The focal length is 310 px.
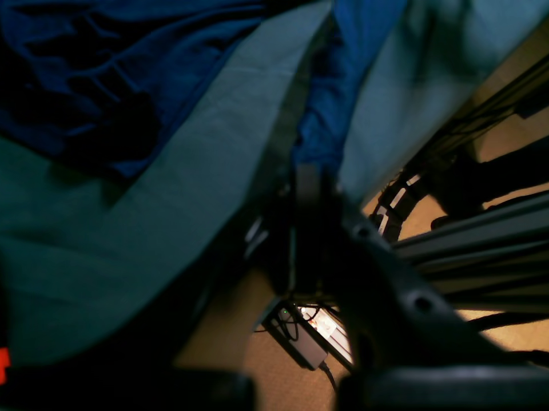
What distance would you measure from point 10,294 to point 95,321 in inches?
2.50

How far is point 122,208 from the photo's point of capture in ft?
0.91

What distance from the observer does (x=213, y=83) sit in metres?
0.32

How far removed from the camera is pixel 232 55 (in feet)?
1.08

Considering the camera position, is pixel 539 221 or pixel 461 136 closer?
pixel 539 221

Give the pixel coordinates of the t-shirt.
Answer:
(343,75)

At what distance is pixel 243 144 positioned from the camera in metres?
0.31

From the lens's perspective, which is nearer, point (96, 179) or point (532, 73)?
point (96, 179)

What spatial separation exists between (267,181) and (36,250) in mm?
193

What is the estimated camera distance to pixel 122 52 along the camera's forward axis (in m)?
0.31

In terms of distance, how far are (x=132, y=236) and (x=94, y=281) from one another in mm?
45

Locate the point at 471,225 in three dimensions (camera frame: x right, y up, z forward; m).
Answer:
(0.178, -0.018, 0.264)

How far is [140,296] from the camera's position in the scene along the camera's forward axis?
262 mm

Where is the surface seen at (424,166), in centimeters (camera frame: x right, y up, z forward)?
(59.6, 15.6, 118.4)

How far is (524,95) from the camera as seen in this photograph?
2.720 ft

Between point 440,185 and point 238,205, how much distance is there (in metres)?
1.15

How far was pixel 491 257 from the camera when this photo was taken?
0.21m

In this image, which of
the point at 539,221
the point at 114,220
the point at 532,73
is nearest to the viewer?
the point at 539,221
